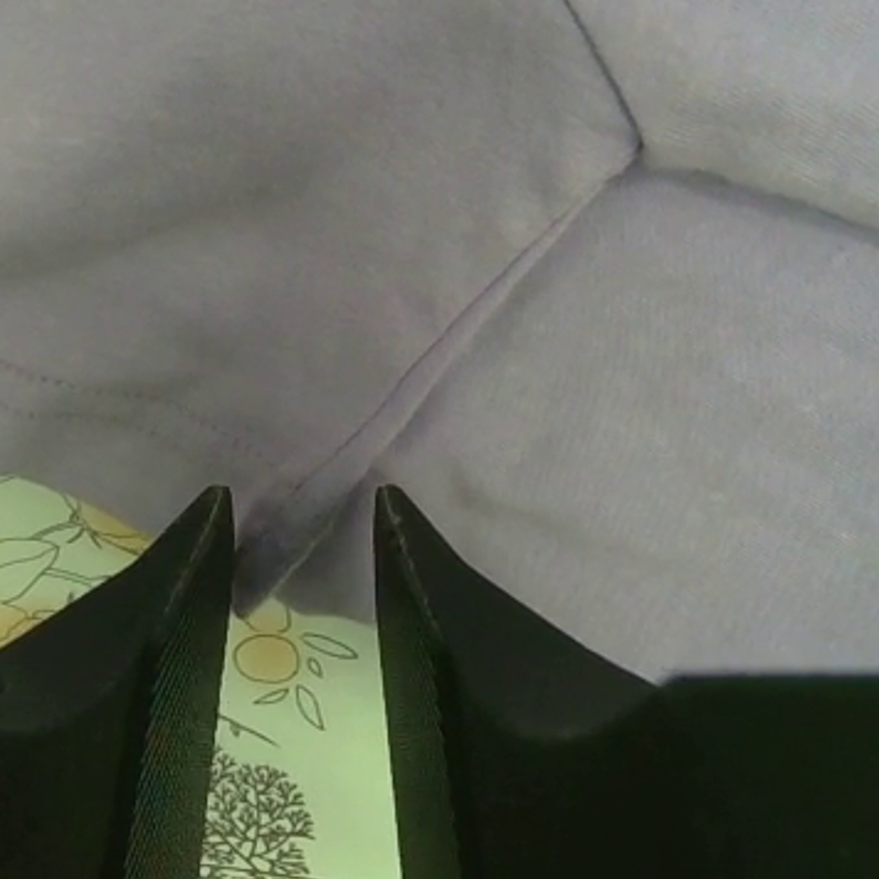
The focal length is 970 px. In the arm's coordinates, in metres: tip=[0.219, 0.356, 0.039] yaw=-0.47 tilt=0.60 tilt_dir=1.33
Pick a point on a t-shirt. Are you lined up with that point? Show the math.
T-shirt: pixel (591, 164)
Where the gripper would land if it went straight down: (316, 470)
Offset right in the picture ~ 0.041 m
Offset up in the picture ~ 0.051 m
Picture right, in the arm's axes = (cos(yaw), sin(yaw)) = (cos(-0.47), sin(-0.47)) = (0.892, -0.453)
Picture up, in the arm's axes = (-sin(yaw), cos(yaw)) = (0.453, 0.892)
Move = offset right * picture right + offset up * picture up = 0.041 * (0.892, -0.453) + 0.051 * (0.453, 0.892) = (0.060, 0.027) m
New position = tip + move = (0.219, 0.356) + (0.060, 0.027) = (0.279, 0.383) m
Distance to move = sqrt(0.060**2 + 0.027**2) = 0.066 m
Lined up (within 0.02 m)? 0.066 >= 0.02, so no
